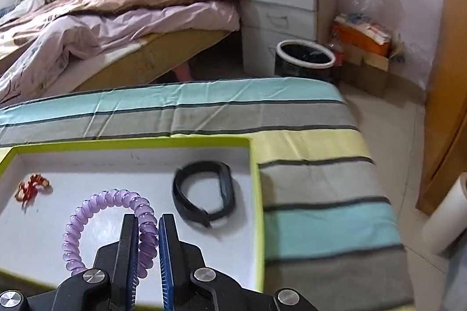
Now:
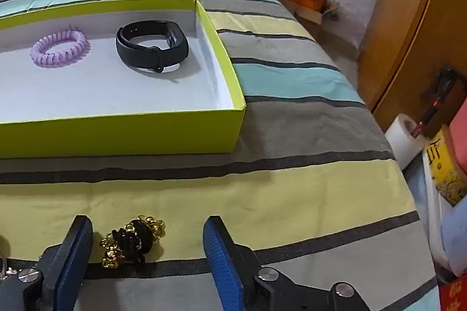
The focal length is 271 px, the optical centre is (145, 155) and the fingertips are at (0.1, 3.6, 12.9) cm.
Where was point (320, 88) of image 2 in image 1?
[357, 235]
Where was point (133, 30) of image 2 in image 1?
[190, 169]
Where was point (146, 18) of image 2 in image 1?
[201, 158]
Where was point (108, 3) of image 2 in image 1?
[166, 139]
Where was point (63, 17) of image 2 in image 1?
[125, 148]
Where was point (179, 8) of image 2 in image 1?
[233, 145]
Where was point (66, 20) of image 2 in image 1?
[128, 151]
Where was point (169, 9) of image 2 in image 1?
[224, 146]
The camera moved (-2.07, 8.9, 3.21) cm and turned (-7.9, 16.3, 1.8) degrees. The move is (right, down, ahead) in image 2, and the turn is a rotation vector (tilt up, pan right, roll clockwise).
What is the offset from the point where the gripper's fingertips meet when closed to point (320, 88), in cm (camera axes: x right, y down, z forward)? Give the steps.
Match in image 1: (357, 235)
Lens distortion: too large to triangulate
Depth: about 18.2 cm
Right of the camera: about 14.2 cm
Down from the camera: about -5.4 cm
Offset = (right, down, depth) - fingertips = (14.2, -5.4, 18.2) - (0.1, 3.6, 12.9) = (14.1, -9.0, 5.3) cm
Between the fingers? no
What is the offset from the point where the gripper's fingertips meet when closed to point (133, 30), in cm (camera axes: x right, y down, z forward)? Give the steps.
Match in image 1: (190, 169)
Lens distortion: too large to triangulate
Depth: about 21.9 cm
Right of the camera: about -1.0 cm
Down from the camera: about -10.9 cm
Offset = (right, down, depth) - fingertips = (-1.0, -10.9, 21.9) - (0.1, 3.6, 12.9) = (-1.1, -14.5, 9.0) cm
Between the fingers? no
